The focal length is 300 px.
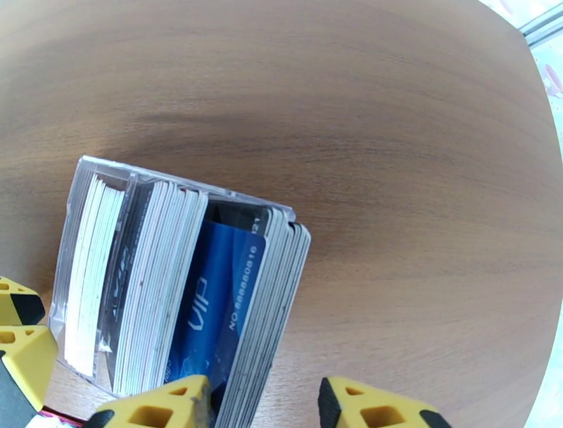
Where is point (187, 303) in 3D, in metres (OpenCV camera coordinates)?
(-0.033, 0.026, 0.103)

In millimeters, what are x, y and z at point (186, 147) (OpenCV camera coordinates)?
(-53, -50, 165)

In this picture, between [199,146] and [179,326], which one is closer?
[179,326]

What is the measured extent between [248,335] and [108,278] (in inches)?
2.42

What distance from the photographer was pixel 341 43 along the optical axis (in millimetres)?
180

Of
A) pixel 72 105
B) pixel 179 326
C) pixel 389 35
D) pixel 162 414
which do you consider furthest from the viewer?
pixel 389 35

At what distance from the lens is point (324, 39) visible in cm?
17.8

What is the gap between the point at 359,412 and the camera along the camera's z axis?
6.5cm

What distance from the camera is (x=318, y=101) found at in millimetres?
177

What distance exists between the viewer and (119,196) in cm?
10.5

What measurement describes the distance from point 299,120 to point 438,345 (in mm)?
194

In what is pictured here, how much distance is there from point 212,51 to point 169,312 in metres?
0.163

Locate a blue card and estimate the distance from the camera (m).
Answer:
(222,296), 0.097 m

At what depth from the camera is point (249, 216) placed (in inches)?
3.86

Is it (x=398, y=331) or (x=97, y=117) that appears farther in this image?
(x=398, y=331)

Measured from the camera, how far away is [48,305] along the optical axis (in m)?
0.150

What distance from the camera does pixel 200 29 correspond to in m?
0.164

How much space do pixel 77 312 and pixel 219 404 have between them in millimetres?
74
